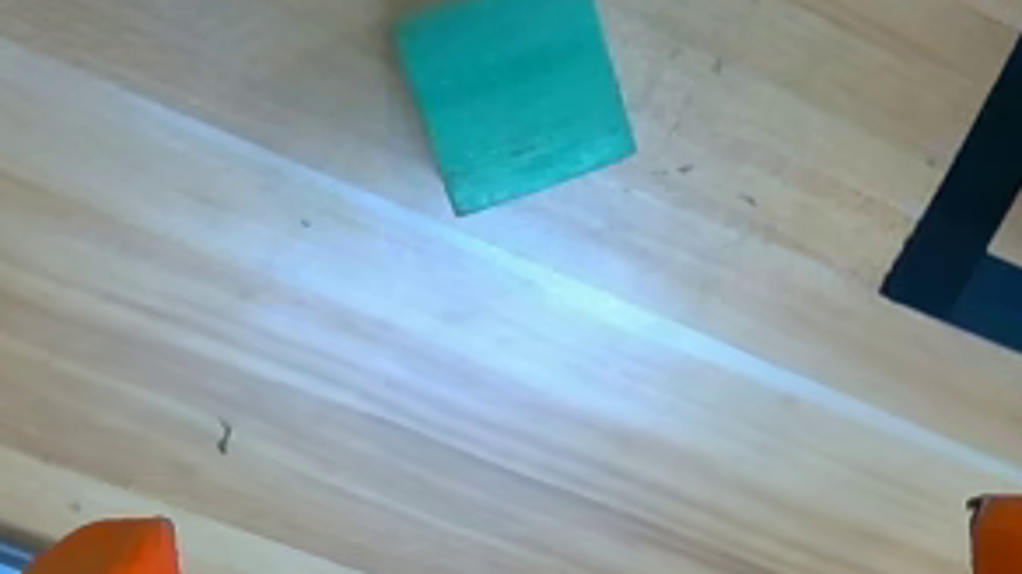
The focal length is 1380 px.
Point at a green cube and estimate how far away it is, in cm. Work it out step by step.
Location: (509, 68)
Opposite edges: (423, 119), (606, 58)
Span in the image = sqrt((606 - 423)^2 + (119 - 58)^2) = 193 px
Actual span: about 3.9 cm
Depth = focal length * actual span / span in the image = 1380 * 3.9 / 193 = 27.9 cm
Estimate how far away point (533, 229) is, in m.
0.330
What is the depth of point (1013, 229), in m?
0.342
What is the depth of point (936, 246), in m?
0.342
